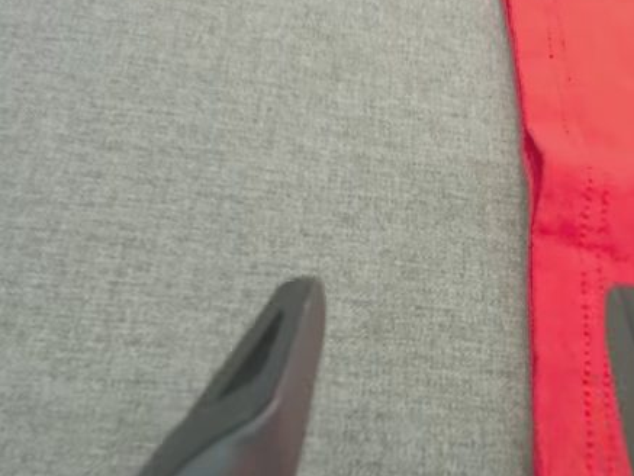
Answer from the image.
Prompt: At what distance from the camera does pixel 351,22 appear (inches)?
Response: 7.9 inches

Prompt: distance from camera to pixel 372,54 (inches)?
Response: 7.6 inches

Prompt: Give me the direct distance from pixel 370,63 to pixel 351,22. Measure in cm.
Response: 1.7 centimetres

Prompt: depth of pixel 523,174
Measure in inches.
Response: 6.8 inches

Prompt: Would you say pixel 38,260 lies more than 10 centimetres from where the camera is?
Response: Yes

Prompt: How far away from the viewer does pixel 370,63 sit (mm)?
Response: 190 millimetres

